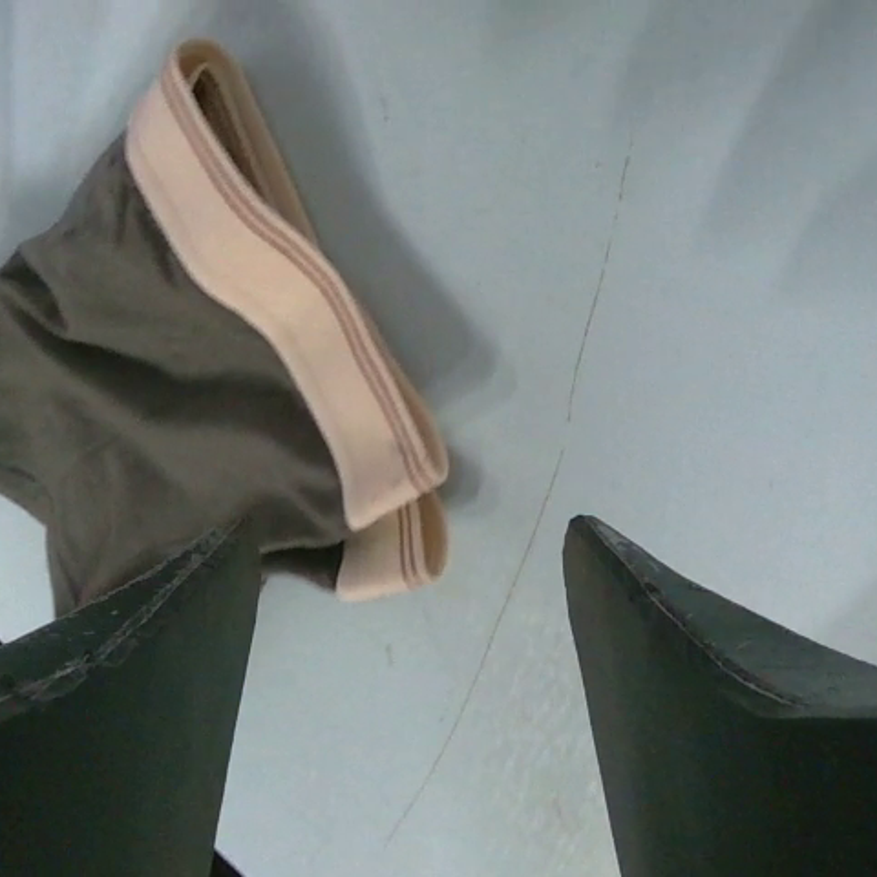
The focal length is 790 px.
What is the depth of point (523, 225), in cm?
18.9
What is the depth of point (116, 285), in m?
0.24
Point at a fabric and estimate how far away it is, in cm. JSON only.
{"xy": [158, 384], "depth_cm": 26.3}
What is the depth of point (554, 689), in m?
0.23
